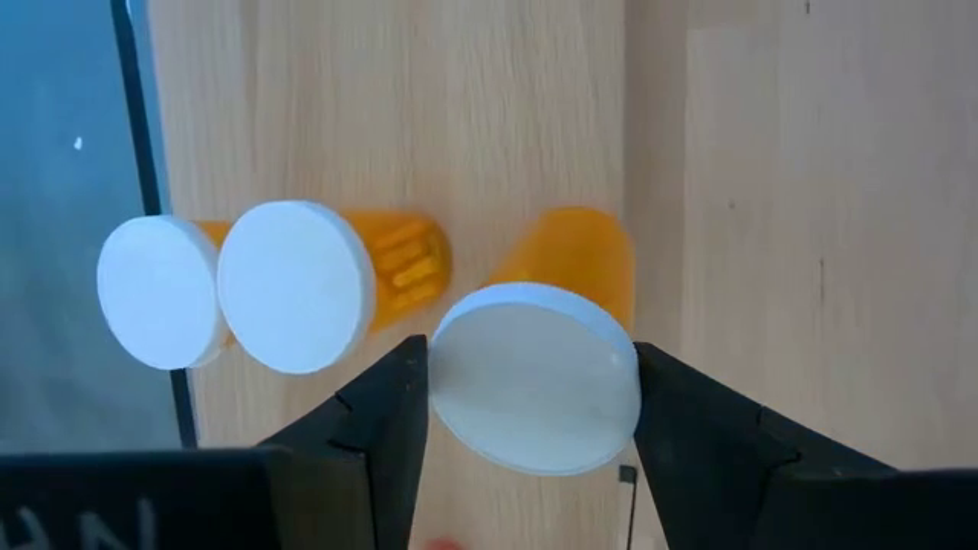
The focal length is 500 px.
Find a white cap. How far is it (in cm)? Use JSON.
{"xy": [297, 284], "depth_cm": 12.8}
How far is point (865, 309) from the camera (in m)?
0.269
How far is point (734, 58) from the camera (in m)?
0.272
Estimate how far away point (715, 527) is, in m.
0.069
